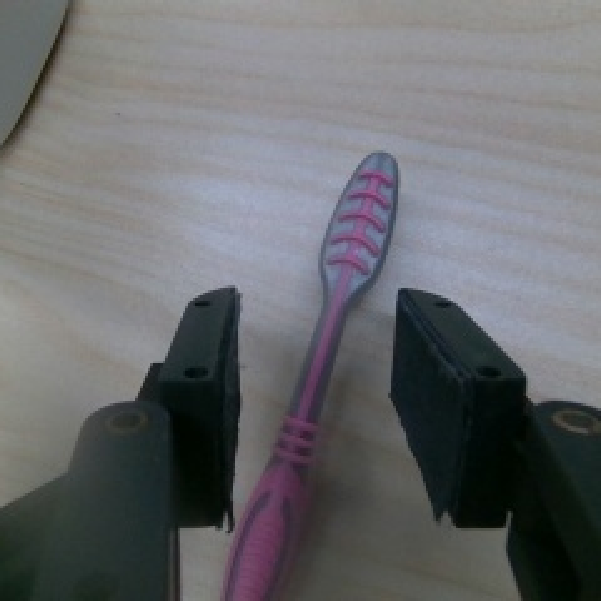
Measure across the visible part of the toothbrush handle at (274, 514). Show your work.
Actual span ≈ 1.1 cm
Endpoints: (249, 504), (298, 524)
Span in the image = sqrt((298 - 249)^2 + (524 - 504)^2) = 53 px
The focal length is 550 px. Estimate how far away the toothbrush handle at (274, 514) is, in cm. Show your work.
Depth = focal length * actual span / span in the image = 550 * 1.1 / 53 = 11.4 cm
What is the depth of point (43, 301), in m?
0.138
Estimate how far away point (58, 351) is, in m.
0.136
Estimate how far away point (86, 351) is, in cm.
13.5
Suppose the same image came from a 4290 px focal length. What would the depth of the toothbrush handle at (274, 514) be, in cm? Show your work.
Depth = focal length * actual span / span in the image = 4290 * 1.1 / 53 = 89.0 cm
